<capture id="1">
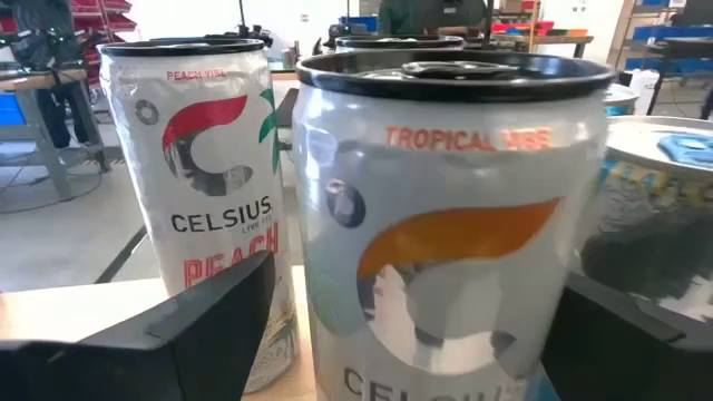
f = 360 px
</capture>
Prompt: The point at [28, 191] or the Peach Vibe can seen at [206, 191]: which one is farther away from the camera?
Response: The point at [28, 191]

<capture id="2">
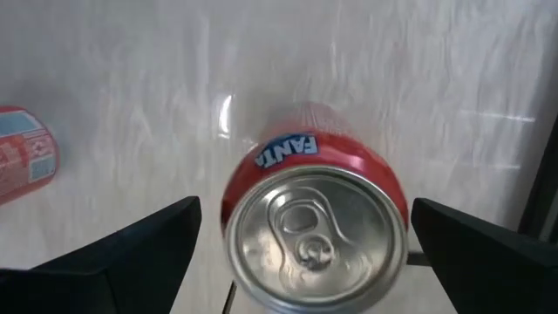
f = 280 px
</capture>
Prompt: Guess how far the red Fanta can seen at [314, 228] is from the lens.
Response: 93 mm

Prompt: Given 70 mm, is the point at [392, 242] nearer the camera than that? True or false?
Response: False

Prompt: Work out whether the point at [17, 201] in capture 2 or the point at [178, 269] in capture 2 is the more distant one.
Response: The point at [17, 201] in capture 2

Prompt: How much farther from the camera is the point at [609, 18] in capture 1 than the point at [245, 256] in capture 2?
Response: 3568 mm

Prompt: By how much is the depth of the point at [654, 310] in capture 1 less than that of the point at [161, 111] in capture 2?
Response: 140 mm

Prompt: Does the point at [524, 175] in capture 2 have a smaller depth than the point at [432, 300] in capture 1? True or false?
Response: False

